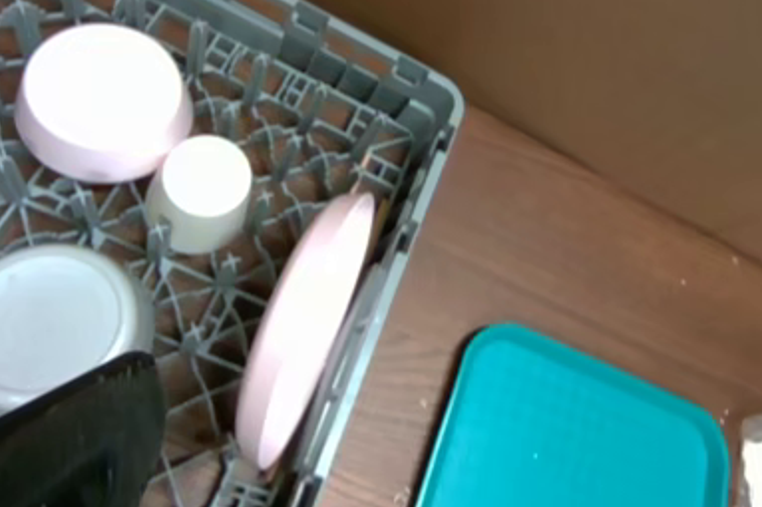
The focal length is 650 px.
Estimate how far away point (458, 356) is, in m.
0.584
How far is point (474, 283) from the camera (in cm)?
61.9
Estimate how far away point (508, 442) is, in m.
0.571
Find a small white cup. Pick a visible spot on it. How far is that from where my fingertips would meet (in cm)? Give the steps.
Where the fingertips would meet: at (468, 387), depth ≈ 9.5 cm
Small white cup: at (201, 185), depth ≈ 43.1 cm
Forward = object depth − fingertip depth = 43.1 − 9.5 = 33.6 cm
Right of the fingertips ≈ -18.2 cm
Down from the fingertips ≈ -1.5 cm
Straight-line distance = √(forward² + right² + down²) = √(33.6² + (-18.2)² + (-1.5)²) = 38.2 cm
